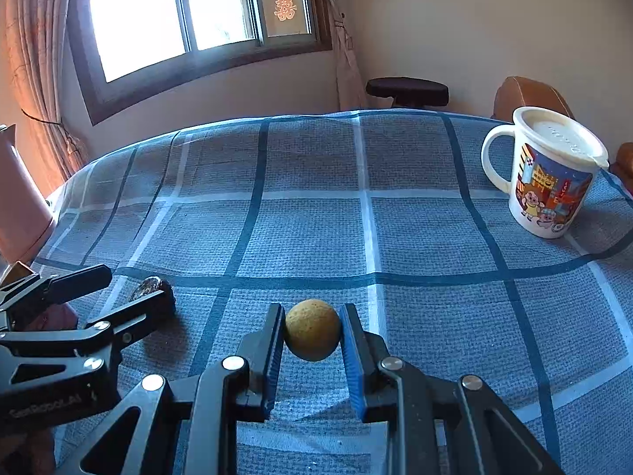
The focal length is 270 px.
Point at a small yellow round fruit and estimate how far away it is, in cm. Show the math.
Position in the image: (312, 324)
Edge pixels: (312, 361), (314, 299)
Size in pixels = sqrt((314 - 312)^2 + (361 - 299)^2) = 62 px
Physical size: about 2.6 cm
Depth = focal length * physical size / size in pixels = 270 * 2.6 / 62 = 11.3 cm
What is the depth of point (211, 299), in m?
0.179
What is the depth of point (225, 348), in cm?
14.9
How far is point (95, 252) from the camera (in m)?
0.239
